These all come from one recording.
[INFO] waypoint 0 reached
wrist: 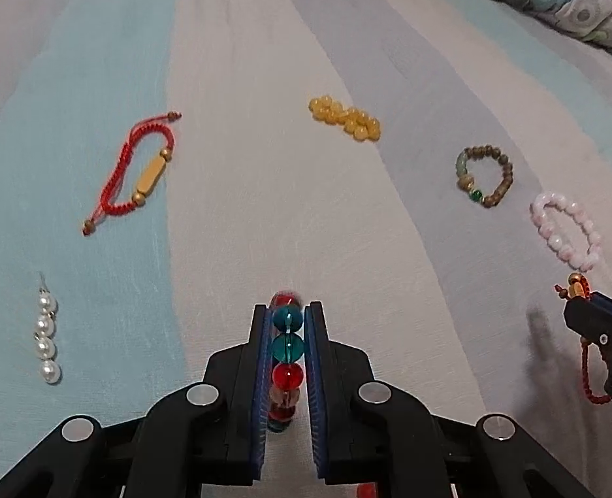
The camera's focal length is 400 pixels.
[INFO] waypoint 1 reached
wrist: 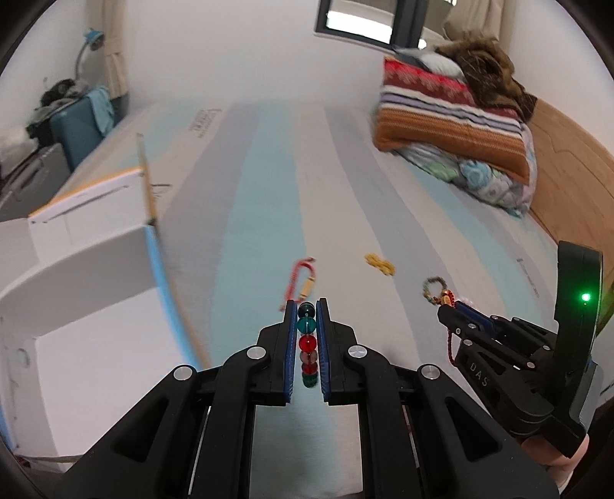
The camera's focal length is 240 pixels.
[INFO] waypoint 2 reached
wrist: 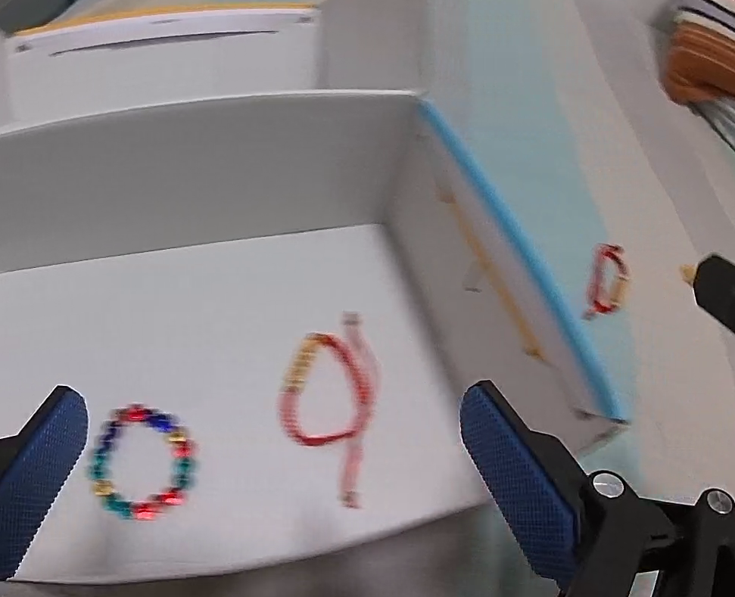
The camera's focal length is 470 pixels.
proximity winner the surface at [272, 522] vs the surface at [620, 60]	The surface at [272, 522].
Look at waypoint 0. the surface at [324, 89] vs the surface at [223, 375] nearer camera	The surface at [223, 375].
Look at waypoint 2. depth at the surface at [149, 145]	24.2 cm.
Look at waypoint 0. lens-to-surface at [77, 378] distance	16.8 cm.
